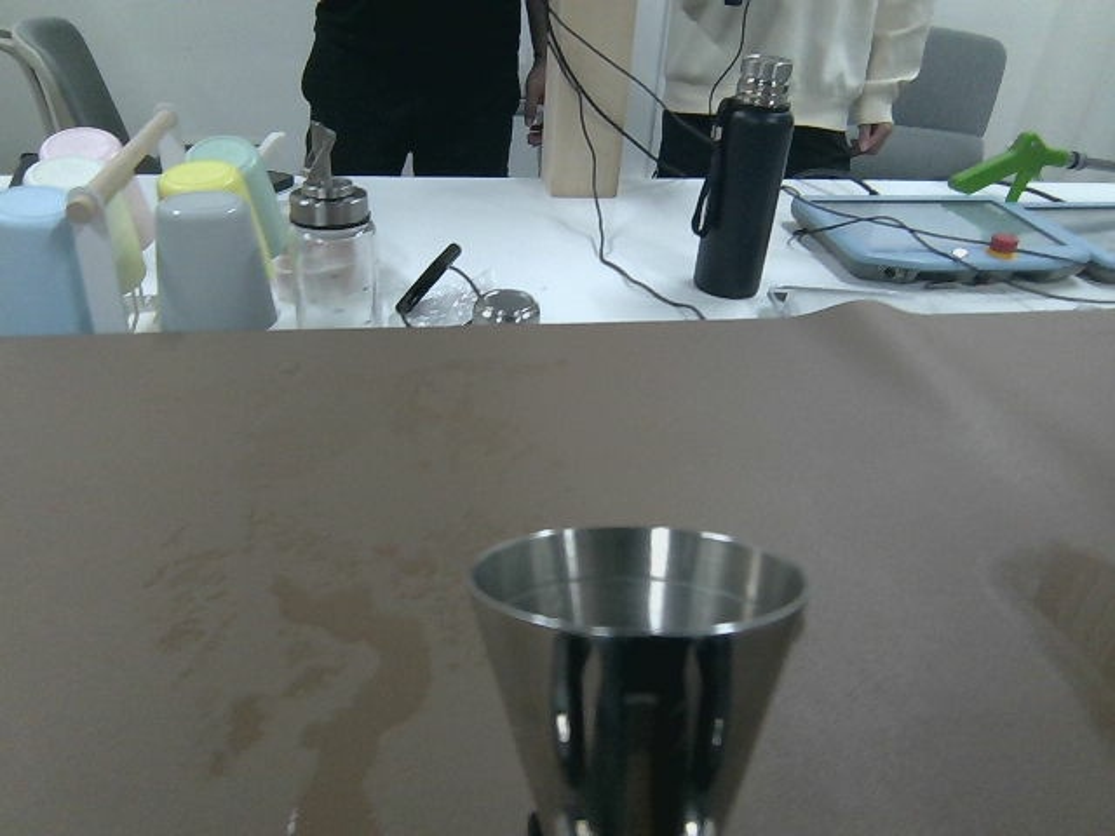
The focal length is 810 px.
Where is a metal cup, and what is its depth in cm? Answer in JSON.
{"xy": [683, 674], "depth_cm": 17.1}
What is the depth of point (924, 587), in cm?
34.4
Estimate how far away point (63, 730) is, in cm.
26.0
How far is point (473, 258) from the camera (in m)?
0.90
